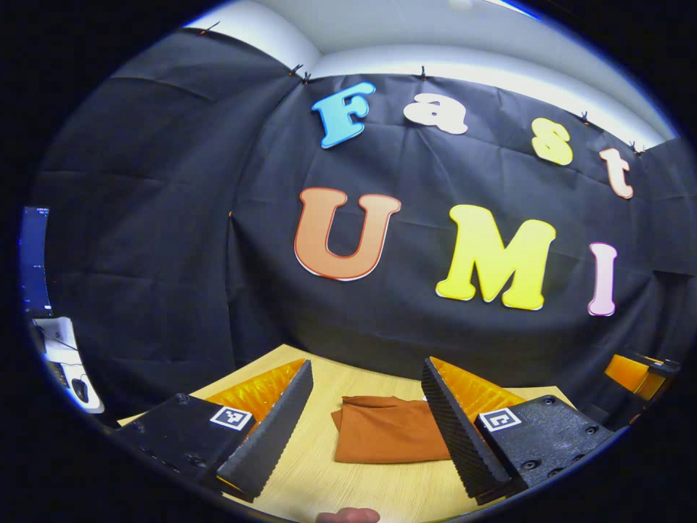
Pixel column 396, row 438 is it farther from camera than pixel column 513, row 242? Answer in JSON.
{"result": false}
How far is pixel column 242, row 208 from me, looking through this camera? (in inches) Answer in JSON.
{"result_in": 33.2}
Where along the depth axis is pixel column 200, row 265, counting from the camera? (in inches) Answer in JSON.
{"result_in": 31.3}
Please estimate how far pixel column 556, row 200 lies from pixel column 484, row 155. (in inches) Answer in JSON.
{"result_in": 12.4}
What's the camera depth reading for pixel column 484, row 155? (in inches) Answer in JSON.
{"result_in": 24.0}
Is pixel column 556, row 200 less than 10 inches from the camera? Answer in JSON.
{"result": false}
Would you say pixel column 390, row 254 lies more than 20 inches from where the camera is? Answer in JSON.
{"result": true}
